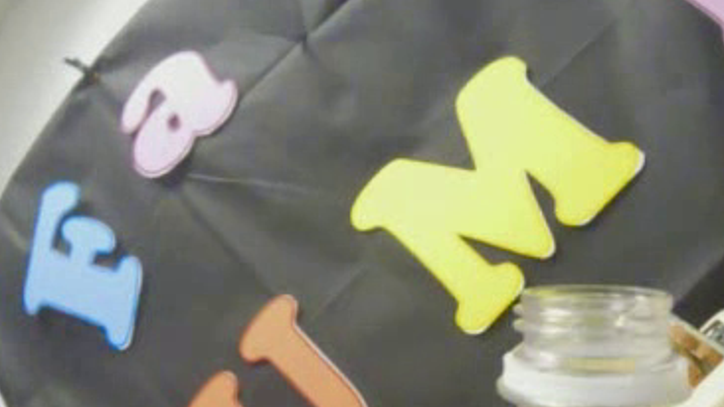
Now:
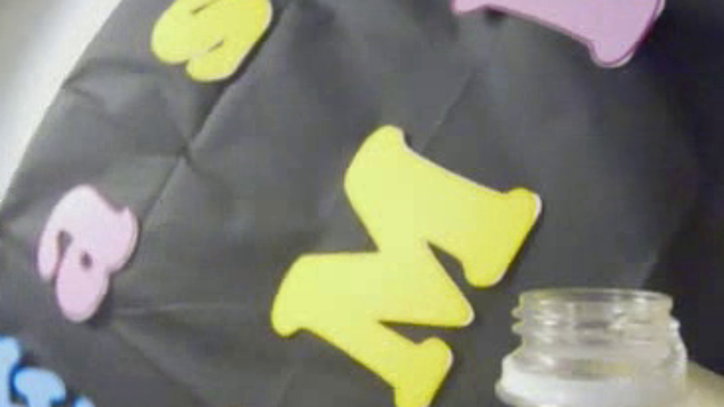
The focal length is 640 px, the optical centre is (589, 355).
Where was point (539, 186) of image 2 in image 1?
[645, 144]
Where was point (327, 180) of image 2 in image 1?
[439, 94]
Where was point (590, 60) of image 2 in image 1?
[721, 41]
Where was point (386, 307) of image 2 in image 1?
[470, 224]
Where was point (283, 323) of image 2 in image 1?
[362, 218]
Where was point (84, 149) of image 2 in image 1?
[200, 17]
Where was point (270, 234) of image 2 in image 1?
[369, 131]
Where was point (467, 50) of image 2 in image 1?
[605, 5]
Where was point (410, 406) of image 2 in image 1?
[470, 323]
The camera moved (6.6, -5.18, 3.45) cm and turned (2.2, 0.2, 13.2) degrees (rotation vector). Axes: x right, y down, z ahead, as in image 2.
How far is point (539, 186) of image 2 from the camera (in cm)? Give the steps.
Match in image 1: (645, 144)
Lens distortion: too large to triangulate
Depth: about 74.9 cm
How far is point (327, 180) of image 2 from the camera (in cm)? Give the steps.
Match in image 1: (439, 94)
Lens distortion: too large to triangulate
Depth: about 78.2 cm
